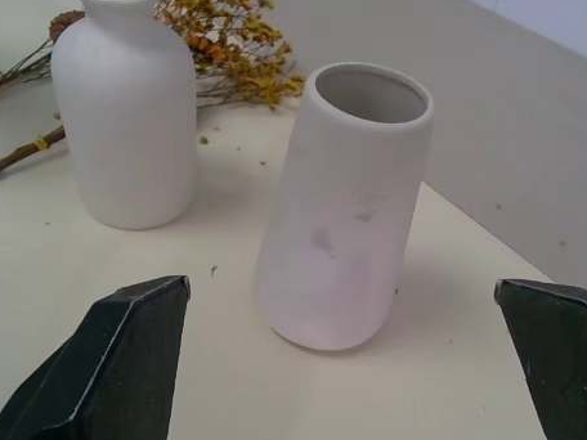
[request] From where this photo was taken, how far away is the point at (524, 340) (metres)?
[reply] Roughly 0.092 m from the viewpoint.
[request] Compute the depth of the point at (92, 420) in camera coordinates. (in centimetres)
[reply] Its depth is about 6.0 cm.
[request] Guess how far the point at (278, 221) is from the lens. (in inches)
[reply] It's 10.0 in away.
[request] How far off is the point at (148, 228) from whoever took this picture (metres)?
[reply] 0.335 m from the camera.
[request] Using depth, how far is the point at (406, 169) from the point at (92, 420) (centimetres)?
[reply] About 17.9 cm.
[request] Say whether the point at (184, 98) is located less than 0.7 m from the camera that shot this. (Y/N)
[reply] Y
